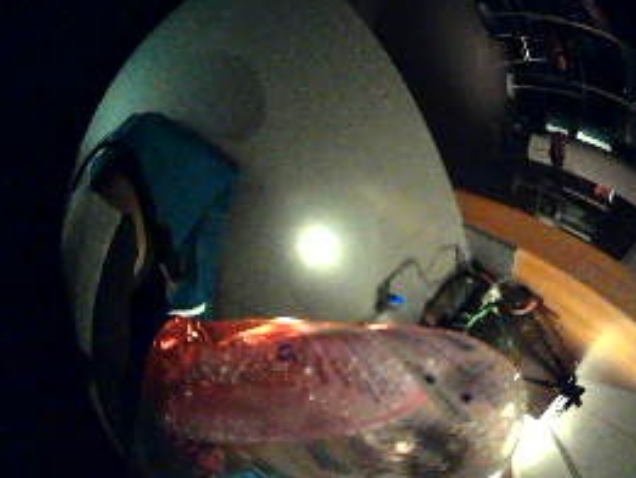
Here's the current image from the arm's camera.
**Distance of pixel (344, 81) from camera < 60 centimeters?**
yes

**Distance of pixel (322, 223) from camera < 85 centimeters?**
yes

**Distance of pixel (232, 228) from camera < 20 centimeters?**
no

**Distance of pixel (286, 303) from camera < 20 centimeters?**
no

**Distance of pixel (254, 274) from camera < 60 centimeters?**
yes

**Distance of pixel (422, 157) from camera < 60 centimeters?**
yes

